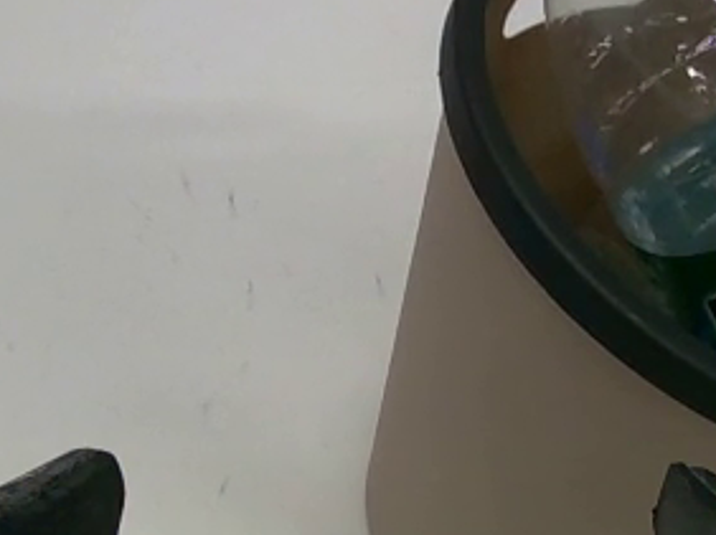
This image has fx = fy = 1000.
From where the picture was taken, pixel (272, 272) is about 49.5 centimetres away.
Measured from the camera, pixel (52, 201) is 50.0 centimetres away.
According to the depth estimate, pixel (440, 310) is 26.7 centimetres from the camera.
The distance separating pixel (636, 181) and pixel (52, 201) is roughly 33.1 centimetres.
